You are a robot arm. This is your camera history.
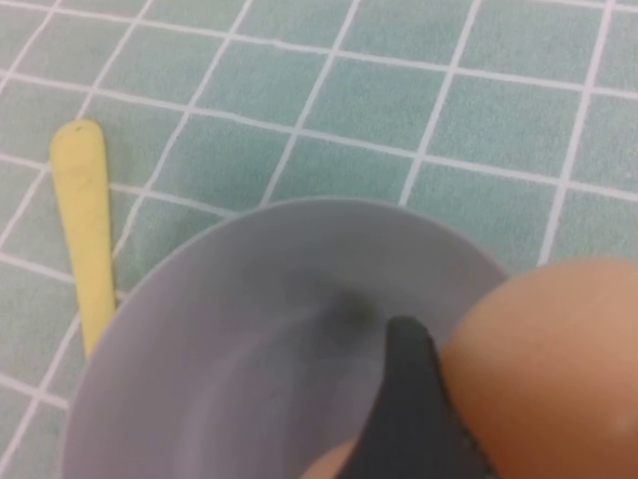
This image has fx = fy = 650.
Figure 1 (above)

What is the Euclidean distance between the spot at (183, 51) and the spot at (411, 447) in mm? 236
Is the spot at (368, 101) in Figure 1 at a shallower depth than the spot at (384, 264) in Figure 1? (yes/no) No.
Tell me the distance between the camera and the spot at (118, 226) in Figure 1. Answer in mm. 238
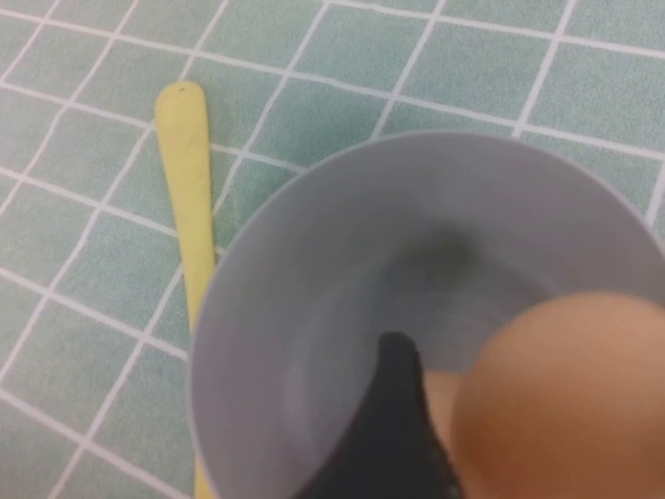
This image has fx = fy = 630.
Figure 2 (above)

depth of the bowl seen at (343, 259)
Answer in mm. 193
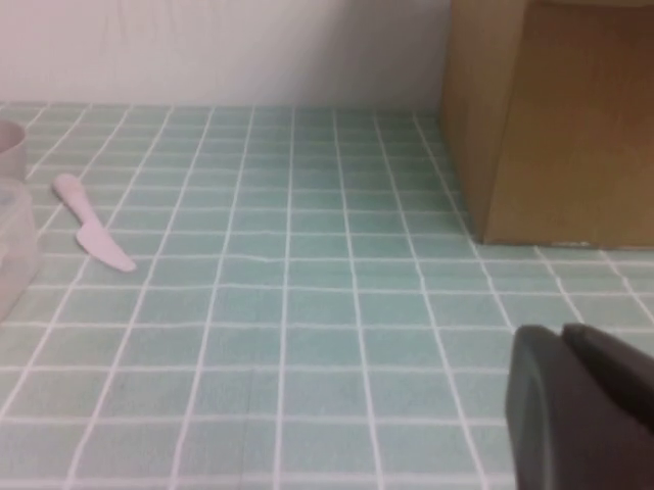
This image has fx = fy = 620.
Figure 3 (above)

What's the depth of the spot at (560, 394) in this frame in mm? 86
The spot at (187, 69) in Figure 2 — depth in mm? 269
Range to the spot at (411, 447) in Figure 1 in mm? 72
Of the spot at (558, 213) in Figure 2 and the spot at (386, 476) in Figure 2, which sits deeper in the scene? spot at (558, 213) in Figure 2
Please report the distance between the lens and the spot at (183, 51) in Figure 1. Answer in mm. 274
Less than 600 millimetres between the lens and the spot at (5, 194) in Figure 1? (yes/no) Yes.
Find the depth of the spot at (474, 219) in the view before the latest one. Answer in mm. 180
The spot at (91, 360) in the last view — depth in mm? 356
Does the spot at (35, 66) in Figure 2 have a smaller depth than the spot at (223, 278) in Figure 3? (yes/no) Yes.
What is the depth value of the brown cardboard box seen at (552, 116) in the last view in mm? 419
